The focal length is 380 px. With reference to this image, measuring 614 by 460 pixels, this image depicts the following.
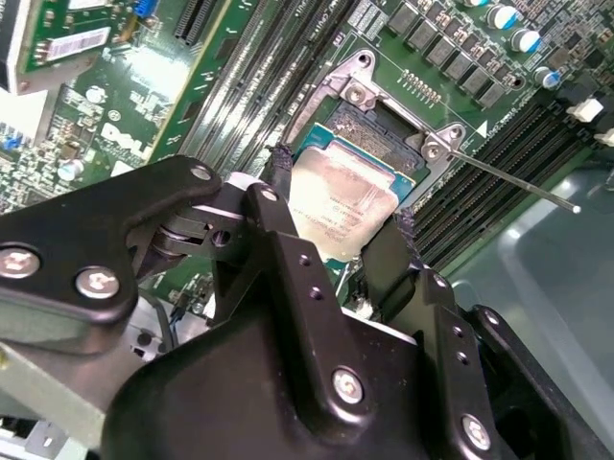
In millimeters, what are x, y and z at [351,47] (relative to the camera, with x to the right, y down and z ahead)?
(20, -77, 161)

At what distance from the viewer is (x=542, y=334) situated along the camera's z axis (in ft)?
0.539

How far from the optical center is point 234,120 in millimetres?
178

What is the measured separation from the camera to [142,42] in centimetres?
16.3

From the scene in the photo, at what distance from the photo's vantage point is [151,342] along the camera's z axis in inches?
11.36

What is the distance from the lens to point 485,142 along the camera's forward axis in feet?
0.598

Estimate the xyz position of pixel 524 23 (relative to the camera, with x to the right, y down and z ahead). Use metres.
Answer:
(0.089, -0.083, 0.153)

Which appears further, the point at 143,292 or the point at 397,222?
the point at 143,292

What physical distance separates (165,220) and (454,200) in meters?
0.154

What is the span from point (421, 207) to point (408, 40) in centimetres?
8.4

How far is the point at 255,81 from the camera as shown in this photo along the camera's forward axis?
6.62 inches

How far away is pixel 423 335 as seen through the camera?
0.094 meters

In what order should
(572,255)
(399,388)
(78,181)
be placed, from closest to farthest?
(399,388) < (572,255) < (78,181)

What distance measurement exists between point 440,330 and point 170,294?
19.7 cm

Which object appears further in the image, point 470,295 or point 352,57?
point 470,295

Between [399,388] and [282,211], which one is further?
[282,211]

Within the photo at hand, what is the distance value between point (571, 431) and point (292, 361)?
0.065 metres

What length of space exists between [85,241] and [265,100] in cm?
12.4

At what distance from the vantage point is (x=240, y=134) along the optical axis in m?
0.182

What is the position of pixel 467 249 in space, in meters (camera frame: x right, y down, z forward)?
(0.092, 0.012, 0.216)

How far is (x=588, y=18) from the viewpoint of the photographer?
0.152m

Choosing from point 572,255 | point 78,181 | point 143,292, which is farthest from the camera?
point 143,292

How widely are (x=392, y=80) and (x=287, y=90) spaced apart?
0.047m
